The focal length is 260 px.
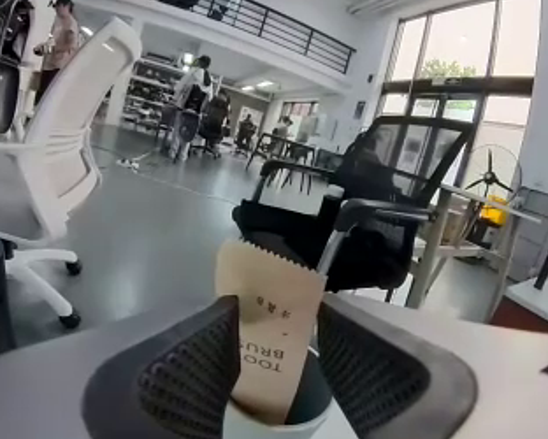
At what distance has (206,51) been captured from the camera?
497.1 centimetres

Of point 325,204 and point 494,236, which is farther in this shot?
point 494,236

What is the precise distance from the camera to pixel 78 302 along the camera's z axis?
0.816 metres

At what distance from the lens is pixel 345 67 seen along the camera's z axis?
5702 millimetres

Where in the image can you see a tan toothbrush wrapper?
(273,334)

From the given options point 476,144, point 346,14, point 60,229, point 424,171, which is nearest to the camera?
point 60,229

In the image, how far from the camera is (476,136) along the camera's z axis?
346.5cm

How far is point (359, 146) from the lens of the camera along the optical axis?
3.579 feet

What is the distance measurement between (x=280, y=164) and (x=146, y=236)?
909mm

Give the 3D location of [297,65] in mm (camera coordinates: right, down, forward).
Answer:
(529, -3431, 5277)

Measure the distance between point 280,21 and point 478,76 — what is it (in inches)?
166.44

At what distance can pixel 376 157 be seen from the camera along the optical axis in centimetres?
97.9

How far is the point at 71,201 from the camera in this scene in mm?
593

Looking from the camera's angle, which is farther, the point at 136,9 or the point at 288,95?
the point at 288,95

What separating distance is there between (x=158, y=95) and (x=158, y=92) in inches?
2.85

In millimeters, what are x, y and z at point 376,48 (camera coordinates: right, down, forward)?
(2389, -3863, 5017)

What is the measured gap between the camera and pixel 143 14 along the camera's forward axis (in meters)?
3.795

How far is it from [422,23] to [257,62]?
12.511 feet
